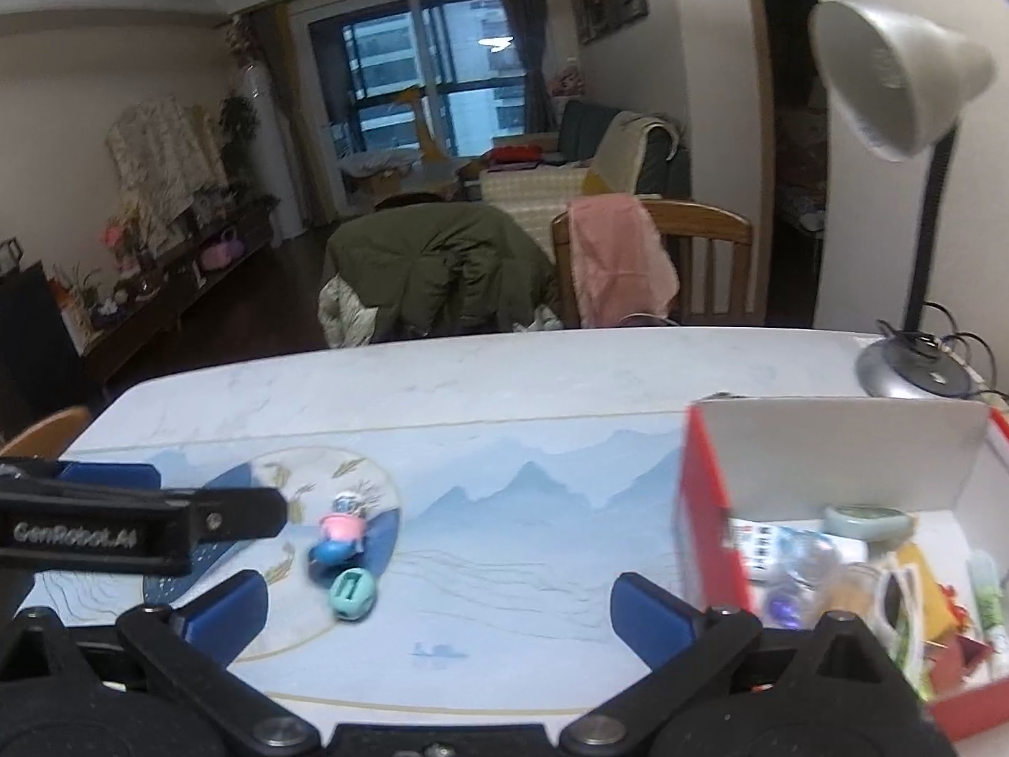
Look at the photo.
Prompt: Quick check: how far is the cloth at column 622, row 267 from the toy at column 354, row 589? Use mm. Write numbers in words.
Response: nine hundred sixty-nine millimetres

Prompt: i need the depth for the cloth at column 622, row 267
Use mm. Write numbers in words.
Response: one thousand sixty-seven millimetres

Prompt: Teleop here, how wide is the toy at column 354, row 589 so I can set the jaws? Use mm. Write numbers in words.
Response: thirty-three millimetres

